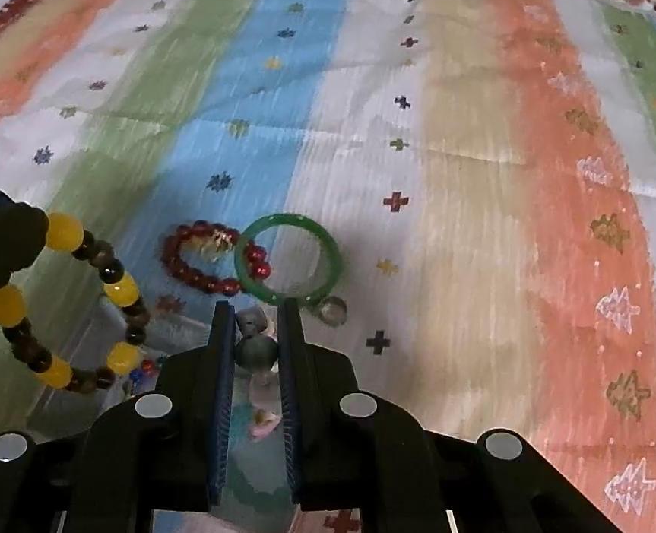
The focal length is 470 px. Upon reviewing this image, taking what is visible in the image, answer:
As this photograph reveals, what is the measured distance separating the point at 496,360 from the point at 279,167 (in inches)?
8.76

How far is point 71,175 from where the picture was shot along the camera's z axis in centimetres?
36.6

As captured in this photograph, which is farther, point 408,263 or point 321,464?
point 408,263

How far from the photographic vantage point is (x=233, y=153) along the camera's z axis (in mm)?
382

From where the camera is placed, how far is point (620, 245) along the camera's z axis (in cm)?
33.5

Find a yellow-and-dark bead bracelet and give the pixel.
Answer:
(71, 309)

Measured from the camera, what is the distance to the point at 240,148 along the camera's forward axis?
0.384 m

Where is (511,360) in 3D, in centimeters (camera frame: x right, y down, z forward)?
(12.1, 6.3, 28.8)

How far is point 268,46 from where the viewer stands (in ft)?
1.539

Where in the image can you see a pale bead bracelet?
[256, 356]

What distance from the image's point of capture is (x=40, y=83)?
44.2cm

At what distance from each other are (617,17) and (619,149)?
32.8 cm

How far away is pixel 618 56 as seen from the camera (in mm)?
484

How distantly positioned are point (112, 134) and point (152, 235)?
0.440ft

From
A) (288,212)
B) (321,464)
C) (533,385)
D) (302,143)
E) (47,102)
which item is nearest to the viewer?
(321,464)

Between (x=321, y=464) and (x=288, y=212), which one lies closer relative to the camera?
(x=321, y=464)

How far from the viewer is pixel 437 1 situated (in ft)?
1.718

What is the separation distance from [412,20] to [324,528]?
515 mm

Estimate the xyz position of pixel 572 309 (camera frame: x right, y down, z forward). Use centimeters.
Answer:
(17.9, 3.5, 30.8)
